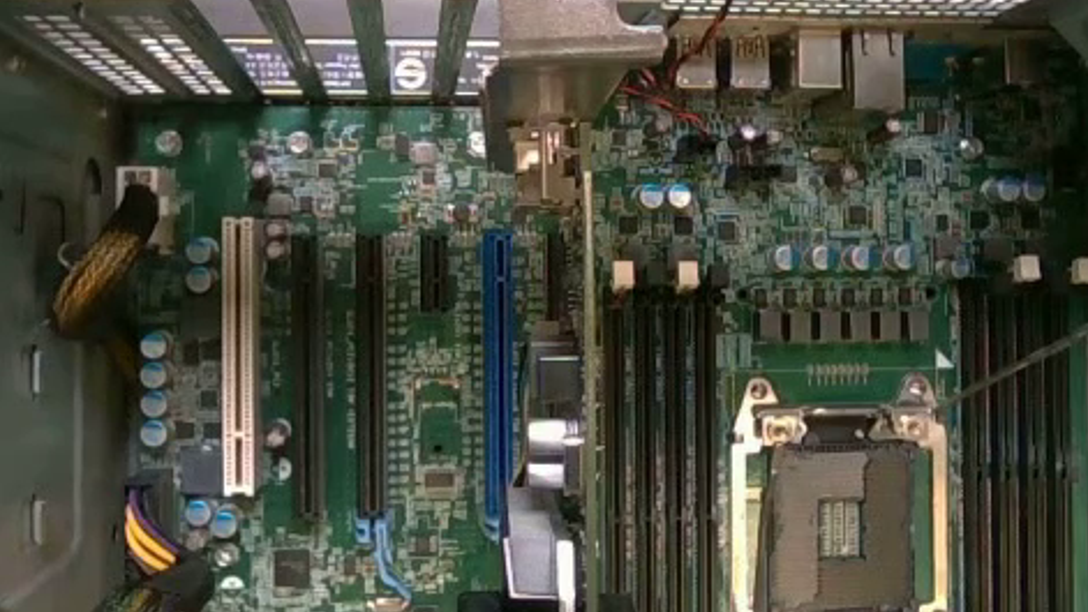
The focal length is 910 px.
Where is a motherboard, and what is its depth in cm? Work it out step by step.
Location: (354, 301)
Edges: (131, 443), (1073, 414)
Size in pixels = sqrt((1073 - 131)^2 + (443 - 414)^2) = 942 px
Physical size: about 31.6 cm
Distance from the camera = focal length * physical size / size in pixels = 910 * 31.6 / 942 = 30.5 cm
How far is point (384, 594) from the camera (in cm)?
29.2
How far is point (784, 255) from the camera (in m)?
0.304
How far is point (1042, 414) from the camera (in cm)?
31.0
